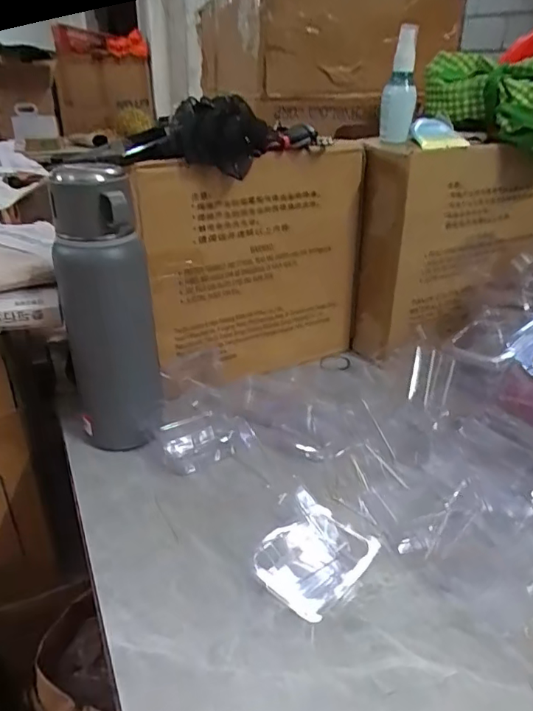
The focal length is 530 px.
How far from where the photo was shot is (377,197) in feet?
2.117

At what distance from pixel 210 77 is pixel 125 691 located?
1.258m

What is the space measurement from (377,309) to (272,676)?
18.63 inches

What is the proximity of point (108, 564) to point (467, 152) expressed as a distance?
22.90 inches

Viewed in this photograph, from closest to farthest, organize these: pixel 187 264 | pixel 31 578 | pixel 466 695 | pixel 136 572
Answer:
pixel 466 695
pixel 136 572
pixel 187 264
pixel 31 578

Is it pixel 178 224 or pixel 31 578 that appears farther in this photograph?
pixel 31 578

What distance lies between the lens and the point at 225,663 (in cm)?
35.5

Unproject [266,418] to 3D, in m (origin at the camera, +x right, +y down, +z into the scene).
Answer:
(0.000, 0.070, 0.588)

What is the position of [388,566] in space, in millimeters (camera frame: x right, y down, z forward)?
(98, 170, 422)

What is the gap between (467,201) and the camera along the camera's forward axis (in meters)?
0.652

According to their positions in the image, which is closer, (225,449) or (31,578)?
(225,449)

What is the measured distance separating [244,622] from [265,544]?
2.53 inches

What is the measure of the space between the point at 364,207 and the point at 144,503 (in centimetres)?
44.0

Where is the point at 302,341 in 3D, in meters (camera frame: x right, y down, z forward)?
(0.049, -0.019, 0.706)

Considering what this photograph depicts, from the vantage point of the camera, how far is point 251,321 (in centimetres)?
66.7

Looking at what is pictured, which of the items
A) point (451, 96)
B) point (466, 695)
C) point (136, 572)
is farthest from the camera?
point (451, 96)

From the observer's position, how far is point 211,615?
38.8 cm

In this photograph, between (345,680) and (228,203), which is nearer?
(345,680)

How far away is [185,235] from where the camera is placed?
584 mm

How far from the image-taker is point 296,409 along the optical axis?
597 millimetres

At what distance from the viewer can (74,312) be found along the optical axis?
1.759ft

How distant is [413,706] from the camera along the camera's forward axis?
0.330 m

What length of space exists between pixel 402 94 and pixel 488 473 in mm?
434
